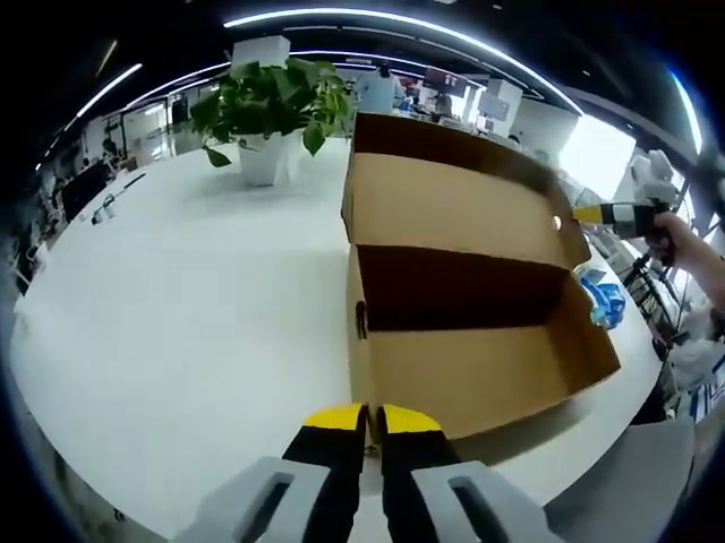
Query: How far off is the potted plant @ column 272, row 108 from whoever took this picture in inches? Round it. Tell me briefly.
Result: 11 inches, roughly.
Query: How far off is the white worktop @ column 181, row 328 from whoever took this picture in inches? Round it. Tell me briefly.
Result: 8 inches, roughly.
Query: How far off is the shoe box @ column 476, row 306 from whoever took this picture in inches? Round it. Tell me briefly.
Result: 10 inches, roughly.
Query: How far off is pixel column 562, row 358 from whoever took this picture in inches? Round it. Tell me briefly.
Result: 9 inches, roughly.
